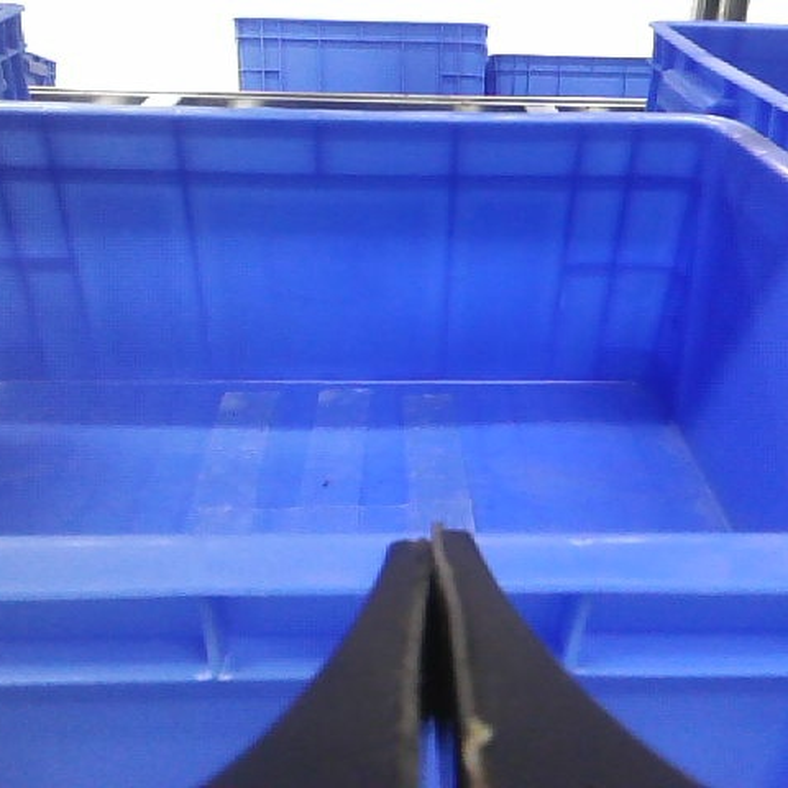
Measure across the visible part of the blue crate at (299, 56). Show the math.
Physical span ≈ 31.1 cm
Opposite edges: (239, 54), (485, 60)
Span in pixels = √((485 − 239)² + (60 − 54)²) = 246 px
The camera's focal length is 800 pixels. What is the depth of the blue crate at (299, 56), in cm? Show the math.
Depth = focal length × physical span ÷ span in pixels = 800 × 31.1 ÷ 246 = 101.1 cm
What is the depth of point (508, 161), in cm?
39.6
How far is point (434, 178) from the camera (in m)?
0.40
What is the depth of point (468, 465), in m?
0.40
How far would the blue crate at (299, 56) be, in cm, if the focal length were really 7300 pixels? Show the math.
Depth = focal length × physical span ÷ span in pixels = 7300 × 31.1 ÷ 246 = 922.9 cm
